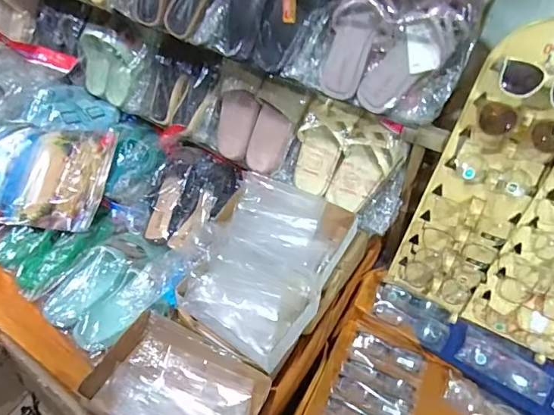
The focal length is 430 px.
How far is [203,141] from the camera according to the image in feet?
3.11

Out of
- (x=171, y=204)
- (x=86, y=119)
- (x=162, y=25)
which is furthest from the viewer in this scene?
(x=86, y=119)

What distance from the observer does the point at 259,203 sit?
76.9cm

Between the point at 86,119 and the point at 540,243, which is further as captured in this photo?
the point at 86,119

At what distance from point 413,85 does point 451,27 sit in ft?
0.29

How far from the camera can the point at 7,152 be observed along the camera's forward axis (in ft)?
3.01

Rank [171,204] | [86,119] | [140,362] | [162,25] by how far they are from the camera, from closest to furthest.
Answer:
[140,362]
[162,25]
[171,204]
[86,119]

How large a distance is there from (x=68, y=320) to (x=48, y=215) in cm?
24.6

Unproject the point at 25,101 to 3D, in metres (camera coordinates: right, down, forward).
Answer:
(-0.594, -0.249, 0.995)

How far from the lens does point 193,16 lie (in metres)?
0.75

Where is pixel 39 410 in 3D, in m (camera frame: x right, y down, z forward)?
(-0.473, 0.405, 0.840)

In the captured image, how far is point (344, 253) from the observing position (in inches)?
31.68

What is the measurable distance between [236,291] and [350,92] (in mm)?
365

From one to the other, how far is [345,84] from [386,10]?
4.68 inches

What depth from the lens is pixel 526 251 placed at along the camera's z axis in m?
0.73

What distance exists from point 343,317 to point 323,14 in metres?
0.56

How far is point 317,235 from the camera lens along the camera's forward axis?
76.0 centimetres

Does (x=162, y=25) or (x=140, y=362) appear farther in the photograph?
(x=162, y=25)

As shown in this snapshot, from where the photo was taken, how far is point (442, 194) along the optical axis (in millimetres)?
755

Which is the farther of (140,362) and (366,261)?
(366,261)

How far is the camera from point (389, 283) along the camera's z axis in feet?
2.80

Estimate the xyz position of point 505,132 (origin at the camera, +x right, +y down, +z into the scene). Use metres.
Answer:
(0.355, -0.117, 0.672)

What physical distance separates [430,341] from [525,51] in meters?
0.53
